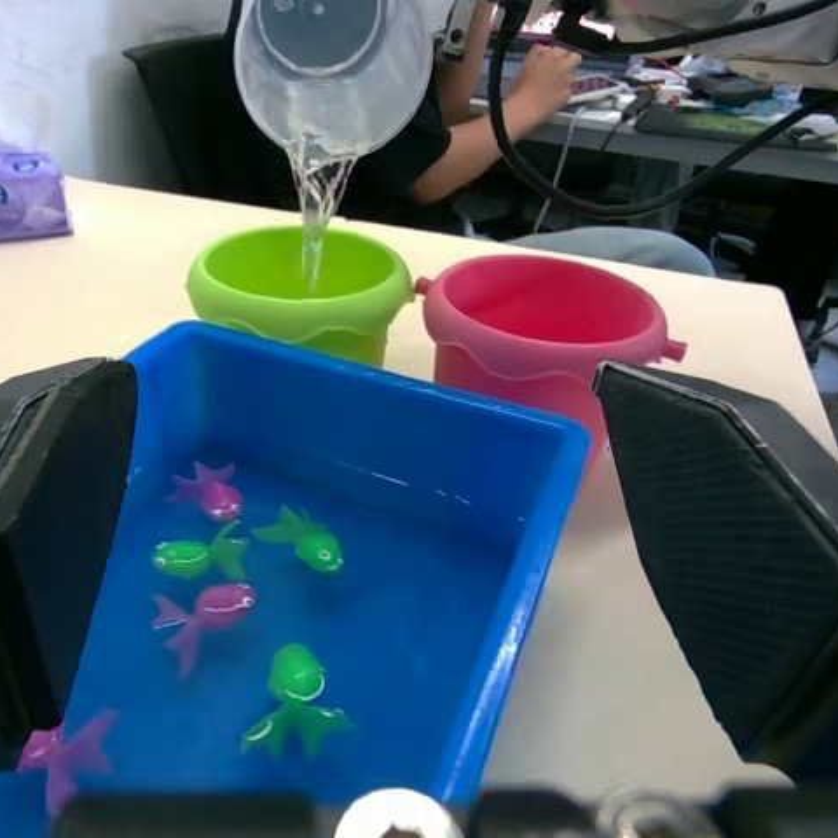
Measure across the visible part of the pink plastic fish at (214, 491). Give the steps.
True span ≈ 3.1 cm
Edge pixels: (175, 490), (240, 493)
Span in pixels = √((240 - 175)² + (493 - 490)²) = 65 px
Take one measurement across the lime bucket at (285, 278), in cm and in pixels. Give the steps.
True span ≈ 11.1 cm
Edge pixels: (199, 255), (398, 309)
Span in pixels = √((398 - 199)² + (309 - 255)²) = 206 px
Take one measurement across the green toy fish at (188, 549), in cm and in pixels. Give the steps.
True span ≈ 3.6 cm
Edge pixels: (156, 548), (243, 551)
Span in pixels = √((243 - 156)² + (551 - 548)²) = 87 px
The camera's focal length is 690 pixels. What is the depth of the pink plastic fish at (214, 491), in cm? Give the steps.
Depth = focal length × true span / span in pixels = 690 × 3.1 / 65 = 32.9 cm
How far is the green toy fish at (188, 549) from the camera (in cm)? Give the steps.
Depth = focal length × true span / span in pixels = 690 × 3.6 / 87 = 28.6 cm
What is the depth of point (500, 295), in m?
0.396
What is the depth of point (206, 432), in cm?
33.8
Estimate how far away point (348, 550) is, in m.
0.288
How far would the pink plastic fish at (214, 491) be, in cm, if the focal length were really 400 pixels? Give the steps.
Depth = focal length × true span / span in pixels = 400 × 3.1 / 65 = 19.1 cm
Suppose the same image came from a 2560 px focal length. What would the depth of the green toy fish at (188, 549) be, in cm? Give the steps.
Depth = focal length × true span / span in pixels = 2560 × 3.6 / 87 = 105.9 cm
